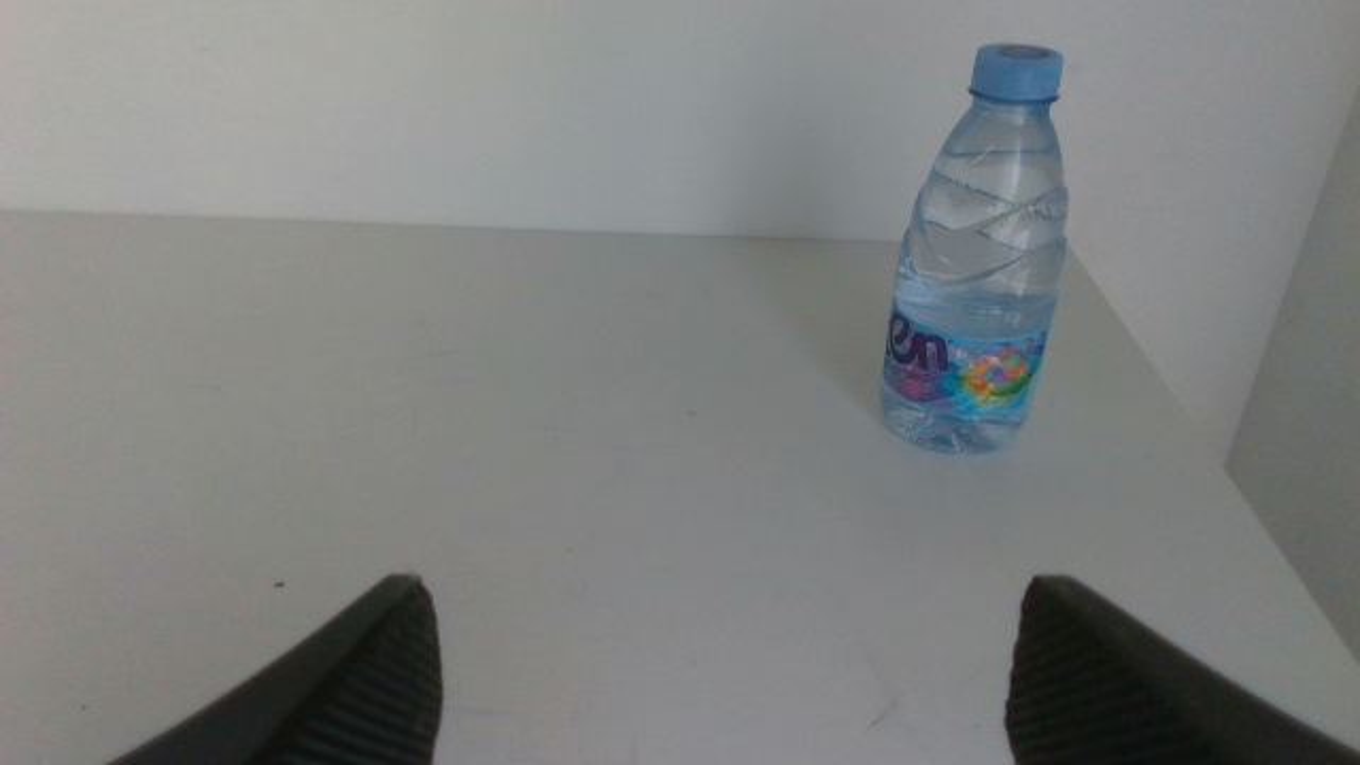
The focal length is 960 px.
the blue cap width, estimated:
3.0 cm
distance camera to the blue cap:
34.4 cm
